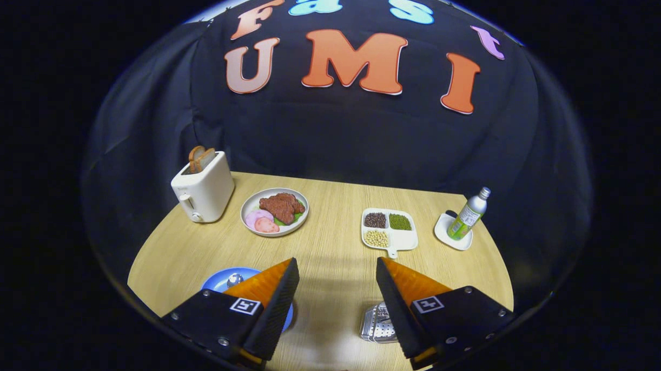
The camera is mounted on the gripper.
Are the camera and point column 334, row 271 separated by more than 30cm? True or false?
True.
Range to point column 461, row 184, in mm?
About 666mm.
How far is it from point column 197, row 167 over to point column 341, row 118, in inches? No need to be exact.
About 21in.
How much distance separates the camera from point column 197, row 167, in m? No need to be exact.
About 0.40m.
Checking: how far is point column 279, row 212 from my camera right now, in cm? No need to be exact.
About 49cm.
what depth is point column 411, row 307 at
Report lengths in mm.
About 61mm.
